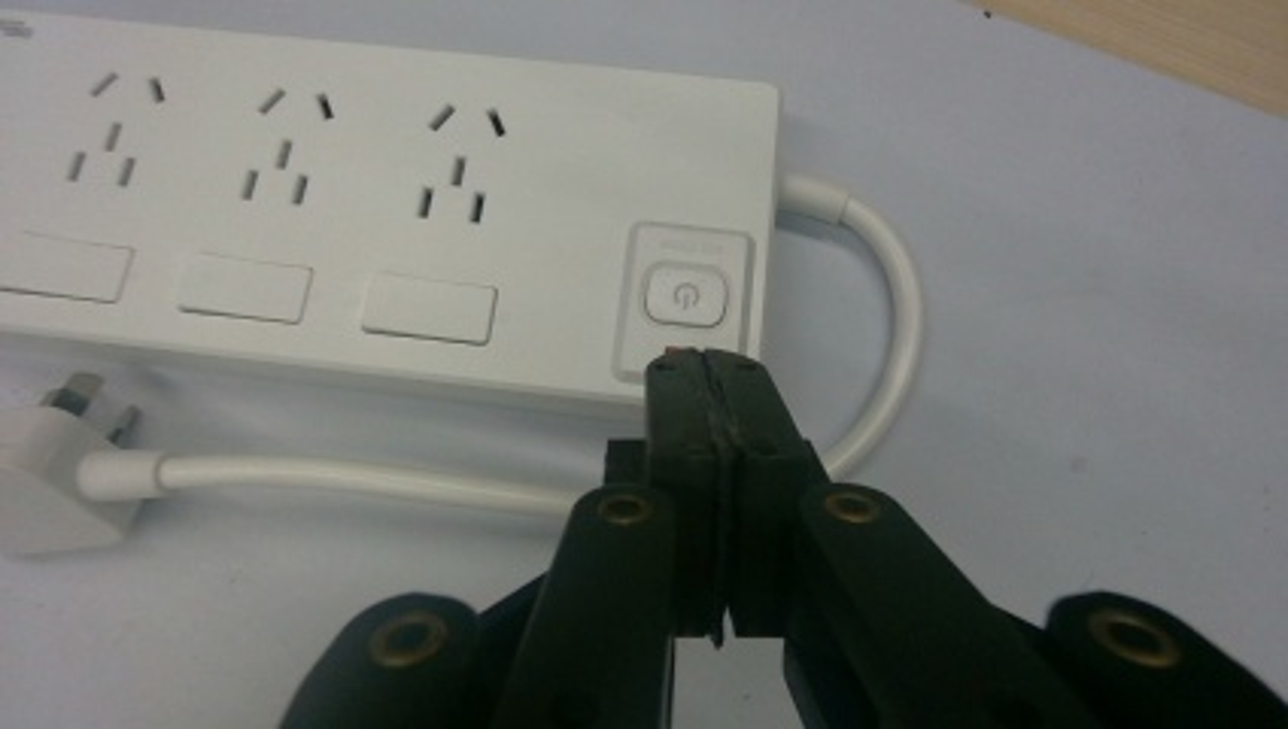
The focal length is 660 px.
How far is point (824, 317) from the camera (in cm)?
17.4
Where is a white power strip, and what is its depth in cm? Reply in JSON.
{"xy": [432, 220], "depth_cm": 15.7}
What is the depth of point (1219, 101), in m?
0.186
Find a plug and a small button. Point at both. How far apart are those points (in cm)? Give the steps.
Plug: at (50, 520), depth ≈ 14.5 cm
Small button: at (685, 293), depth ≈ 14.9 cm
Gap in the image plane ≈ 14.9 cm
Depth gap = 14.9 - 14.5 = 0.4 cm
Total distance = √(gap in the image plane² + depth gap²) = √(14.9² + 0.4²) = 14.9 cm
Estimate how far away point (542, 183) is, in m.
0.159
